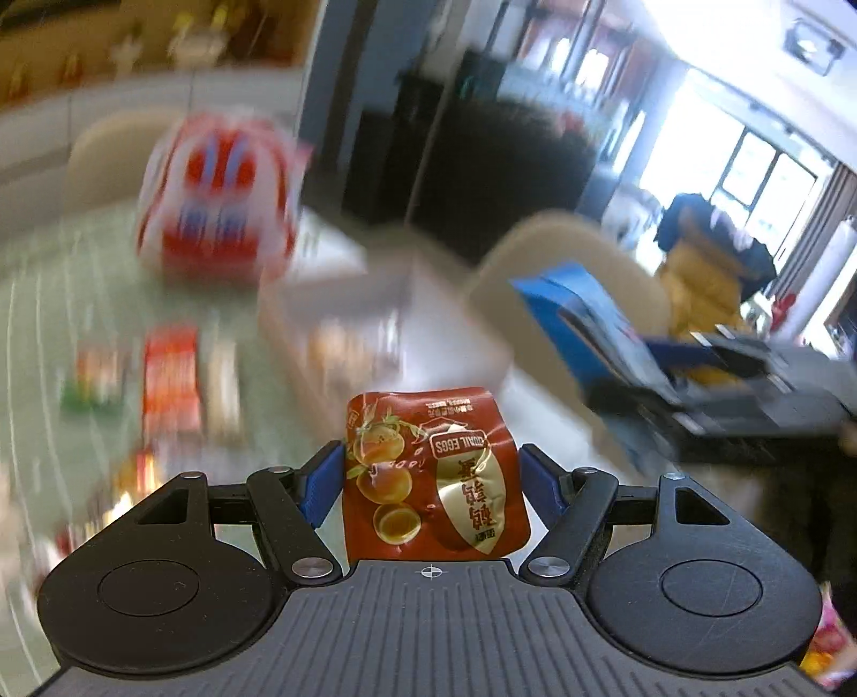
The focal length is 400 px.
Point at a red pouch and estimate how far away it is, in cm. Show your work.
Position in the image: (434, 467)
Edge pixels: (344, 480), (518, 472)
Size in the image = sqrt((518 - 344)^2 + (480 - 472)^2) = 174 px
True size: about 5.9 cm
Depth = focal length * true size / size in the image = 400 * 5.9 / 174 = 13.6 cm
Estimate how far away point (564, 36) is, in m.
2.244
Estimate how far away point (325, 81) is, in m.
2.651
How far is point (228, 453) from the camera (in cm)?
31.2
